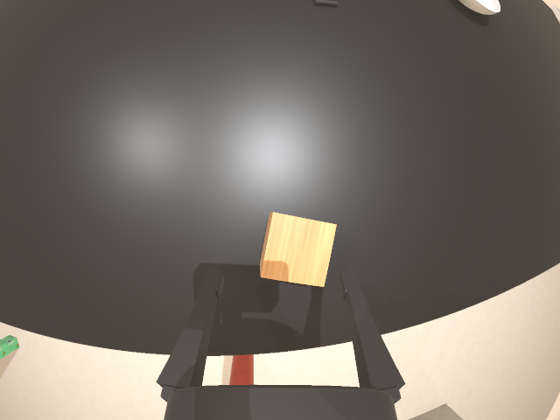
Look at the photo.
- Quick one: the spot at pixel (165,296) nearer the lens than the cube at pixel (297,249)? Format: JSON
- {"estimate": false}
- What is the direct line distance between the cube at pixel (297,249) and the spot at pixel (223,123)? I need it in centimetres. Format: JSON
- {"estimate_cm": 11.0}
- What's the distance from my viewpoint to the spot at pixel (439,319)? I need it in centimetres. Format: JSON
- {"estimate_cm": 121.0}
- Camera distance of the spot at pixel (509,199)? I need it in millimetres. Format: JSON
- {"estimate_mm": 212}
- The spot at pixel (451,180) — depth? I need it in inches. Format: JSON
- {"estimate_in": 8.0}
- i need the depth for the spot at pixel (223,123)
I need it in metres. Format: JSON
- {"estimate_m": 0.184}
